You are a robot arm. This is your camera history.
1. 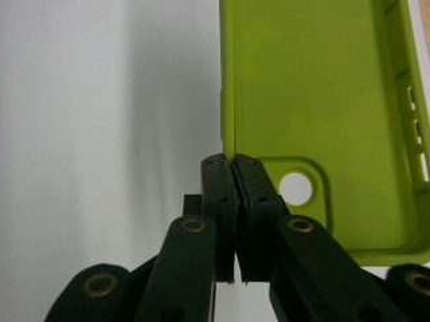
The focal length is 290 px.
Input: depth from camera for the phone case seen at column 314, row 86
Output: around 4.1 in
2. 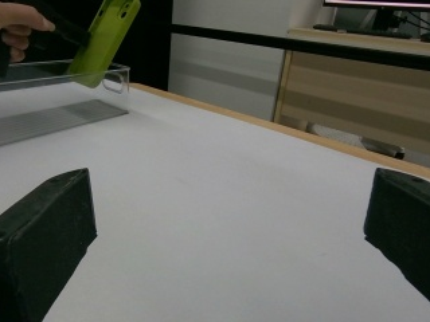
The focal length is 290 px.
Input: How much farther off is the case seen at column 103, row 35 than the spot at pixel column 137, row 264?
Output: around 8.4 in
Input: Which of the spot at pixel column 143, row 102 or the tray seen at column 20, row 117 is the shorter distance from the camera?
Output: the tray seen at column 20, row 117
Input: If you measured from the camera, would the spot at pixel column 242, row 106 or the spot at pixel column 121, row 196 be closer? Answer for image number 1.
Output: the spot at pixel column 242, row 106
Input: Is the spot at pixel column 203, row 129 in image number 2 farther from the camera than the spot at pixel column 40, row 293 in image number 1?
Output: yep
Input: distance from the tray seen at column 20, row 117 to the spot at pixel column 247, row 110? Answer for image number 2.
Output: around 54.3 in
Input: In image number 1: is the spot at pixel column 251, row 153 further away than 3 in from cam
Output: yep
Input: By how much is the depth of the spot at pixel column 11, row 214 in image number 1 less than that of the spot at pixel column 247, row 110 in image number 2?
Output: 59.0 in
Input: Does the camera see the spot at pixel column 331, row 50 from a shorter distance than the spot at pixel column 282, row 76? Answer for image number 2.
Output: yep
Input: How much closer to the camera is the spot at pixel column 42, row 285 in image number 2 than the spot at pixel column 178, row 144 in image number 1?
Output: 4.7 in
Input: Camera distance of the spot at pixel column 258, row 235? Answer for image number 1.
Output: around 3.0 in
